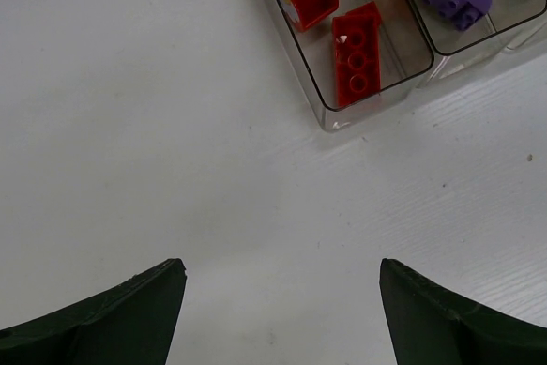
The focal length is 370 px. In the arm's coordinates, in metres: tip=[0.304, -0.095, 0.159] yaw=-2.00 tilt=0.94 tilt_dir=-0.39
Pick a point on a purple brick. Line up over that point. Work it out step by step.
Purple brick: pixel (463, 10)
Spot straight below the gripper: (298, 255)
Gap right in the picture: about 0.128 m
Gap up in the picture: about 0.184 m
Picture right, in the arm's axes = (cos(yaw), sin(yaw)) = (cos(-2.00), sin(-2.00)) = (-0.416, -0.909)
Picture up, in the arm's axes = (-sin(yaw), cos(yaw)) = (0.909, -0.416)
Move = gap right * picture right + gap up * picture up = 0.128 * (-0.416, -0.909) + 0.184 * (0.909, -0.416) = (0.114, -0.193) m
Target = tip + move = (0.304, -0.095) + (0.114, -0.193) = (0.418, -0.288) m
Length of the move = sqrt(0.114^2 + (-0.193)^2) = 0.224 m
Lined up to begin with (within 0.02 m)? 0.224 >= 0.02, so no
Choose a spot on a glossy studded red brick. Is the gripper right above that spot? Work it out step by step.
Glossy studded red brick: pixel (354, 31)
Spot straight below the gripper: (298, 255)
Gap right in the picture: about 0.045 m
Gap up in the picture: about 0.164 m
Picture right, in the arm's axes = (cos(yaw), sin(yaw)) = (cos(-2.00), sin(-2.00)) = (-0.416, -0.909)
Picture up, in the arm's axes = (-sin(yaw), cos(yaw)) = (0.909, -0.416)
Move = gap right * picture right + gap up * picture up = 0.045 * (-0.416, -0.909) + 0.164 * (0.909, -0.416) = (0.130, -0.109) m
Target = tip + move = (0.304, -0.095) + (0.130, -0.109) = (0.434, -0.204) m
Length of the move = sqrt(0.130^2 + (-0.109)^2) = 0.170 m
Lined up (within 0.02 m)? 0.170 >= 0.02, so no
